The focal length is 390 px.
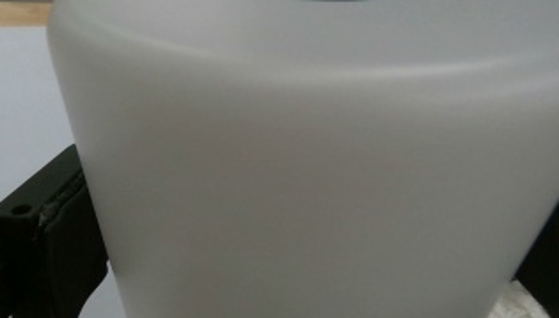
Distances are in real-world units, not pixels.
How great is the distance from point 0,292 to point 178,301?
31mm

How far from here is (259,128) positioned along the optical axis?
45 millimetres

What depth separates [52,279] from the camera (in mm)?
68

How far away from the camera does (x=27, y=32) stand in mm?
325

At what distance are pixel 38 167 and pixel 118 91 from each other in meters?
0.211

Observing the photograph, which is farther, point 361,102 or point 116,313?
point 116,313

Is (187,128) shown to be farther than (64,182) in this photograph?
No

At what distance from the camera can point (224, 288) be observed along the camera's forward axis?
61 mm

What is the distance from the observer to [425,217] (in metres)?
0.053

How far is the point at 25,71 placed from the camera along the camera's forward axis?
0.283 m

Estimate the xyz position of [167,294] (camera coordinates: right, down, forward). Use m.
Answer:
(-0.020, 0.024, 0.067)

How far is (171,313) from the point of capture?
70 mm

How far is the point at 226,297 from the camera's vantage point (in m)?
0.062

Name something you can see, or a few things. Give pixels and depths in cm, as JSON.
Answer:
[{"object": "cup", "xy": [339, 162], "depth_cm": 4.7}]

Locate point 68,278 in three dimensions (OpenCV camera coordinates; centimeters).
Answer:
(-4.1, 2.3, 7.3)

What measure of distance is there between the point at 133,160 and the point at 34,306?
0.041 m
